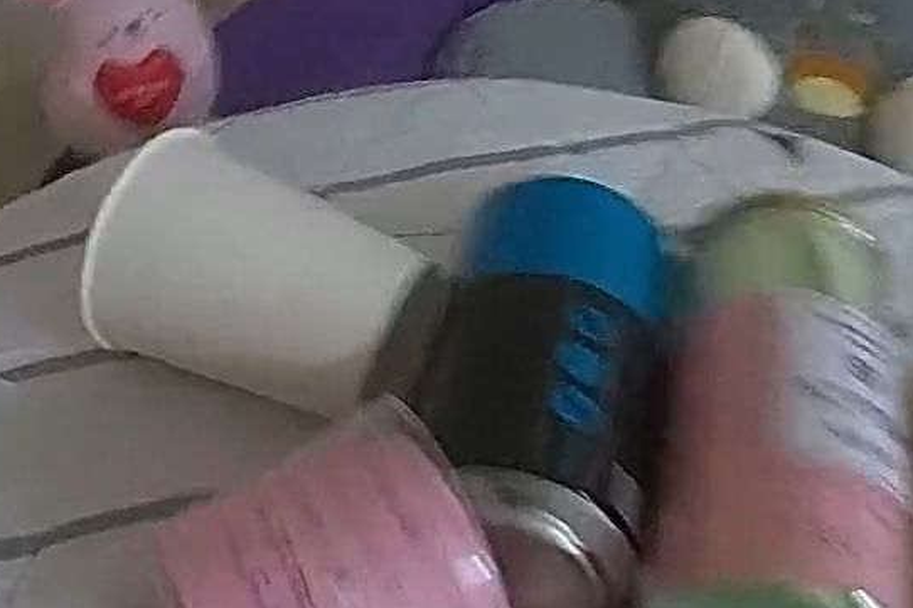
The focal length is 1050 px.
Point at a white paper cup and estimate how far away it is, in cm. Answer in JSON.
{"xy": [216, 272], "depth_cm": 28.4}
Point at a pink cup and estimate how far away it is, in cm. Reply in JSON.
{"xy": [339, 583], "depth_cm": 21.9}
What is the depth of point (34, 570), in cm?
27.9
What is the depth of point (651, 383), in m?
0.26
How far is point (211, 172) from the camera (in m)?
0.29
